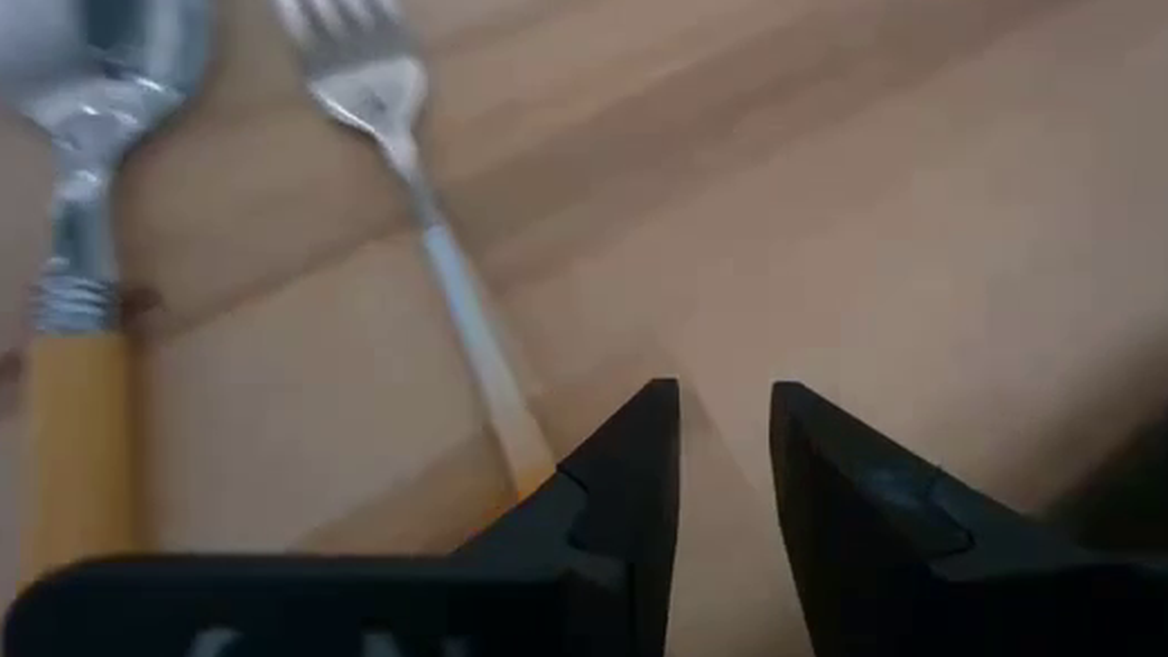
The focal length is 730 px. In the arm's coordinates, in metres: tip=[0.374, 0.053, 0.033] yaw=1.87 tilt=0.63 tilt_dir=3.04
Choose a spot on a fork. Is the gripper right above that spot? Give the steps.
Fork: at (382, 106)
Going straight down, the gripper lands at: (666, 428)
Offset right in the picture ≈ -0.058 m
Offset up in the picture ≈ 0.061 m
Picture right, in the arm's axes = (cos(yaw), sin(yaw)) = (cos(1.87), sin(1.87)) = (-0.295, 0.956)
Picture up, in the arm's axes = (-sin(yaw), cos(yaw)) = (-0.956, -0.295)
Move = offset right × picture right + offset up × picture up = -0.058 × (-0.295, 0.956) + 0.061 × (-0.956, -0.295) = (-0.041, -0.073) m
Target = tip + move = (0.374, 0.053) + (-0.041, -0.073) = (0.333, -0.020) m
Distance to move = √((-0.041)² + (-0.073)²) = 0.084 m
Lined up (within 0.02 m)? 0.084 ≥ 0.02, so no
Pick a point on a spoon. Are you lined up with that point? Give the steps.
Spoon: at (79, 84)
Going straight down, the gripper lands at: (666, 428)
Offset right in the picture ≈ -0.106 m
Offset up in the picture ≈ 0.056 m
Picture right, in the arm's axes = (cos(yaw), sin(yaw)) = (cos(1.87), sin(1.87)) = (-0.295, 0.956)
Picture up, in the arm's axes = (-sin(yaw), cos(yaw)) = (-0.956, -0.295)
Move = offset right × picture right + offset up × picture up = -0.106 × (-0.295, 0.956) + 0.056 × (-0.956, -0.295) = (-0.022, -0.118) m
Target = tip + move = (0.374, 0.053) + (-0.022, -0.118) = (0.352, -0.065) m
Distance to move = √((-0.022)² + (-0.118)²) = 0.120 m
Lined up (within 0.02 m)? 0.120 ≥ 0.02, so no
